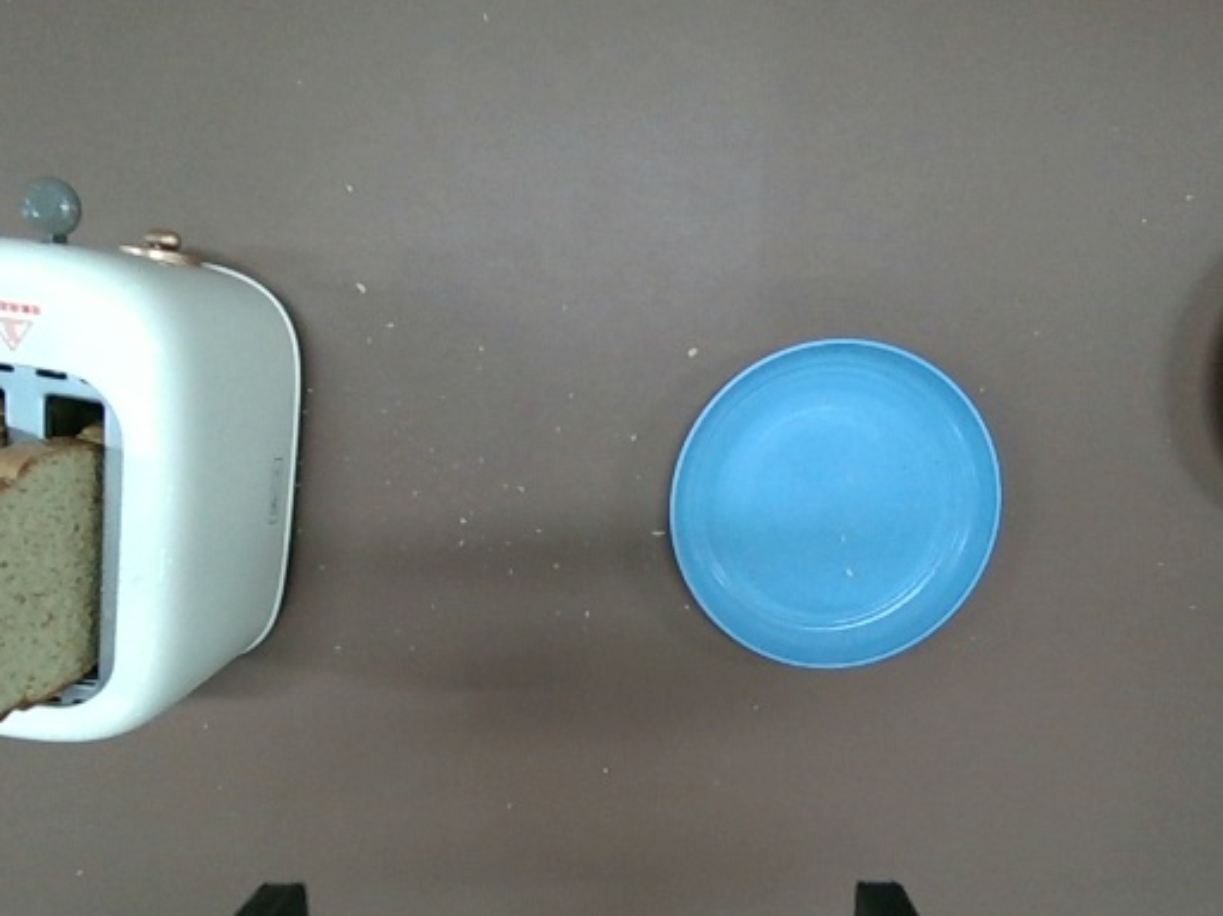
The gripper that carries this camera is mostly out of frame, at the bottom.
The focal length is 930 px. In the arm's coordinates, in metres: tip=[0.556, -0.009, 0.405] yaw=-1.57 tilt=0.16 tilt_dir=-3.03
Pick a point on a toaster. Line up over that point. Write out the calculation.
Toaster: pixel (146, 339)
Spot straight below the gripper: (614, 488)
Gap right in the image ≈ -0.193 m
Gap up in the image ≈ 0.096 m
Image right, in the arm's axes = (cos(yaw), sin(yaw)) = (cos(-1.57), sin(-1.57)) = (0.001, -1.000)
Image up, in the arm's axes = (-sin(yaw), cos(yaw)) = (1.000, 0.001)
Move = gap right × image right + gap up × image up = -0.193 × (0.001, -1.000) + 0.096 × (1.000, 0.001) = (0.096, 0.193) m
New position = tip + move = (0.556, -0.009) + (0.096, 0.193) = (0.652, 0.184) m
Distance to move = √(0.096² + 0.193²) = 0.216 m
Lined up before the move (within 0.02 m)? 0.216 ≥ 0.02, so no
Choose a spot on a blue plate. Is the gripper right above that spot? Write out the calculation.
Blue plate: pixel (835, 506)
Spot straight below the gripper: (614, 488)
Gap right in the image ≈ 0.135 m
Gap up in the image ≈ -0.013 m
Image right, in the arm's axes = (cos(yaw), sin(yaw)) = (cos(-1.57), sin(-1.57)) = (0.001, -1.000)
Image up, in the arm's axes = (-sin(yaw), cos(yaw)) = (1.000, 0.001)
Move = gap right × image right + gap up × image up = 0.135 × (0.001, -1.000) + (-0.013) × (1.000, 0.001) = (-0.013, -0.135) m
New position = tip + move = (0.556, -0.009) + (-0.013, -0.135) = (0.543, -0.144) m
Distance to move = √((-0.013)² + (-0.135)²) = 0.136 m
Lined up (within 0.02 m)? 0.136 ≥ 0.02, so no
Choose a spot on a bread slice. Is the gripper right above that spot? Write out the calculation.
Bread slice: pixel (3, 552)
Spot straight below the gripper: (614, 488)
Gap right in the image ≈ -0.235 m
Gap up in the image ≈ 0.017 m, ignoring height (the point only appears below the landing spot because of the viewpoint)
Image right, in the arm's axes = (cos(yaw), sin(yaw)) = (cos(-1.57), sin(-1.57)) = (0.001, -1.000)
Image up, in the arm's axes = (-sin(yaw), cos(yaw)) = (1.000, 0.001)
Move = gap right × image right + gap up × image up = -0.235 × (0.001, -1.000) + 0.017 × (1.000, 0.001) = (0.017, 0.235) m
New position = tip + move = (0.556, -0.009) + (0.017, 0.235) = (0.573, 0.226) m
Distance to move = √(0.017² + 0.235²) = 0.236 m
Lined up (within 0.02 m)? 0.236 ≥ 0.02, so no
